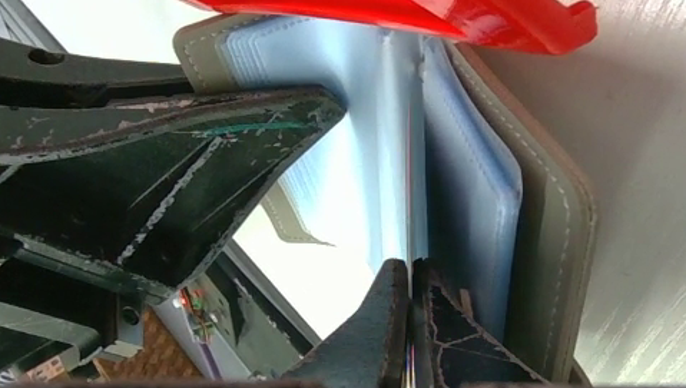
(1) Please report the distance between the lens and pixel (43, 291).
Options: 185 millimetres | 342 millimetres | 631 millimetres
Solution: 185 millimetres
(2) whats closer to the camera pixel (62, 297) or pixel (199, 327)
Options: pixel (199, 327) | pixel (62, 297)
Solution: pixel (62, 297)
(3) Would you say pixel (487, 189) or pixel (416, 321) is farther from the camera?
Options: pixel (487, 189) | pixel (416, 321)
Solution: pixel (487, 189)
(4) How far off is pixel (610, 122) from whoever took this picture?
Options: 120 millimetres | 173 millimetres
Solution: 120 millimetres
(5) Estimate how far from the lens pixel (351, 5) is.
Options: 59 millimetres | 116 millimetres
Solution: 116 millimetres
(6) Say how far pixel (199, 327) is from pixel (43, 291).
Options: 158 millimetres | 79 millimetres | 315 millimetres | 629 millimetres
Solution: 315 millimetres
